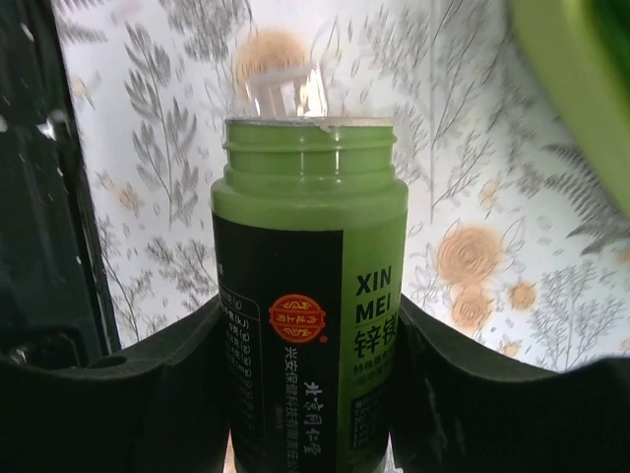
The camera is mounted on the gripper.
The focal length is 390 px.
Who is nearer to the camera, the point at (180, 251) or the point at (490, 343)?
Pretty sure it's the point at (180, 251).
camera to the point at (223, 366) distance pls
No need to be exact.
Its depth is about 110 mm.
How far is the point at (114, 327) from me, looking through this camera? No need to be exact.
The point at (114, 327) sits about 250 mm away.
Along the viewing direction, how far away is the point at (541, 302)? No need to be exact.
About 279 mm from the camera.
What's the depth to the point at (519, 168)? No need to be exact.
Around 245 mm.
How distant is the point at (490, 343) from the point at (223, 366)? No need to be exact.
Around 238 mm, point to point.
